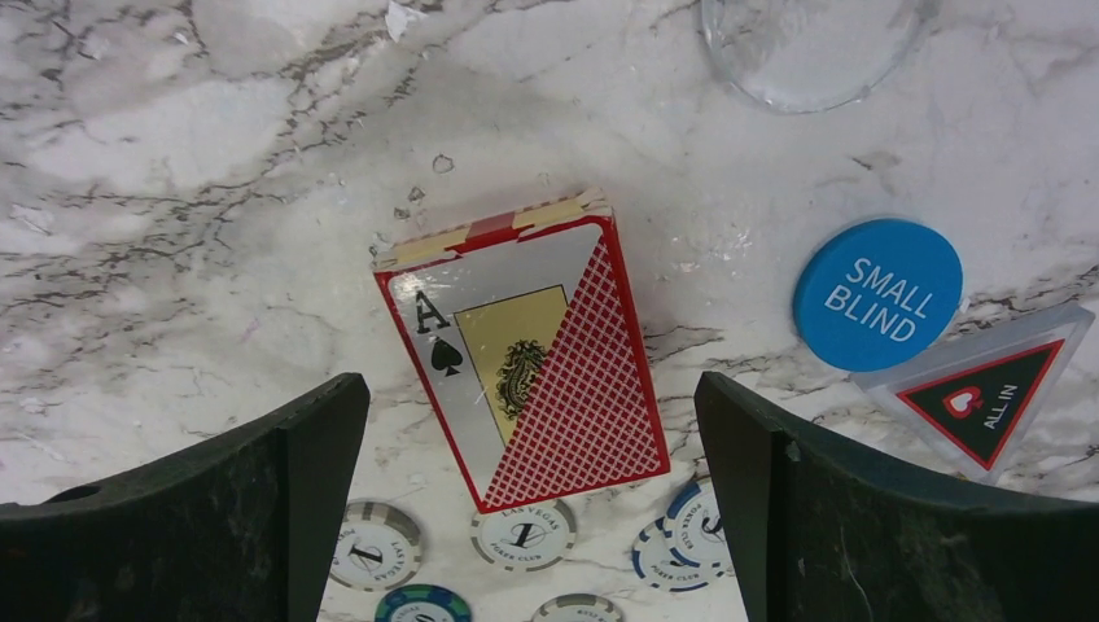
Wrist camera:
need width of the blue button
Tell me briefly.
The width of the blue button is 2.0 inches.
